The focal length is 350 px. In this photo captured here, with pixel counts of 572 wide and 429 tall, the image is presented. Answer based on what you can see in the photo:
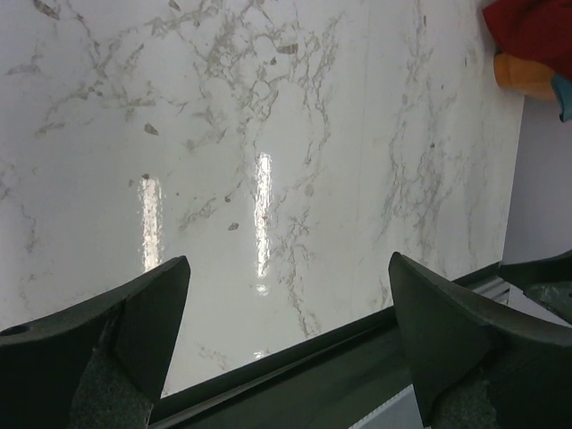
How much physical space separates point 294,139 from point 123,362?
27.4 centimetres

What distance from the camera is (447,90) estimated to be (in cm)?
50.8

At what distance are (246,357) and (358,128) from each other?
27.1 centimetres

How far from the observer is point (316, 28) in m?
0.334

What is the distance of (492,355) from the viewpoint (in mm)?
72

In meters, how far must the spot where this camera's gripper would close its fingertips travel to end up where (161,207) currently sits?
0.152

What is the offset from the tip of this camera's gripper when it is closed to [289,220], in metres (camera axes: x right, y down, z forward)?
(0.000, -0.014, 0.199)

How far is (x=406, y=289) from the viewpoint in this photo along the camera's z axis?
12.5cm

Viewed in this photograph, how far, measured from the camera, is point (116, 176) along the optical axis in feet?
0.787

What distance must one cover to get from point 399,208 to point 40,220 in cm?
39.4

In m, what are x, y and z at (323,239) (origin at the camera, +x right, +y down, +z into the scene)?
(0.036, 0.026, 0.385)

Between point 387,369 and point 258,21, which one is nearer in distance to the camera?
point 258,21

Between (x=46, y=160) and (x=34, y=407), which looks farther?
(x=46, y=160)

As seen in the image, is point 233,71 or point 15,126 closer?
point 15,126

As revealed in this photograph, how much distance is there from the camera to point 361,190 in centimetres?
41.4

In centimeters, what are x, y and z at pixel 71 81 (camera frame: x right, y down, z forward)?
(-13.7, -8.3, 21.5)

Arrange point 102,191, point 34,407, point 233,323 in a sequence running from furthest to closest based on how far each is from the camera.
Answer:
1. point 233,323
2. point 102,191
3. point 34,407

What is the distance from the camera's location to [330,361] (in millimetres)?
423

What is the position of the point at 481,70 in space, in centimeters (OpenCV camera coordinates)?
(31.2, -24.0, 56.9)

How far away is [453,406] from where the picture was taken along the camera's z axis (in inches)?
3.53

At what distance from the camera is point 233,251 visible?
1.022 feet

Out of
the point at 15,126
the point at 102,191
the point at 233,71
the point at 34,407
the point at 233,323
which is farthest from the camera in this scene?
the point at 233,323

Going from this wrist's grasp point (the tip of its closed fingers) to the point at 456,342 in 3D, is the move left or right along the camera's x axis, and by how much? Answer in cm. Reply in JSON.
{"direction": "right", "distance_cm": 4.3}

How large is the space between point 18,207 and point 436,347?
0.773 ft

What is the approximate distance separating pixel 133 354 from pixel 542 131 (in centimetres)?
89.7

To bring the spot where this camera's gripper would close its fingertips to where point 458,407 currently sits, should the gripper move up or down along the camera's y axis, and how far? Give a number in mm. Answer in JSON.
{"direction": "down", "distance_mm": 29}

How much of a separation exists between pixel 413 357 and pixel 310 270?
10.27 inches
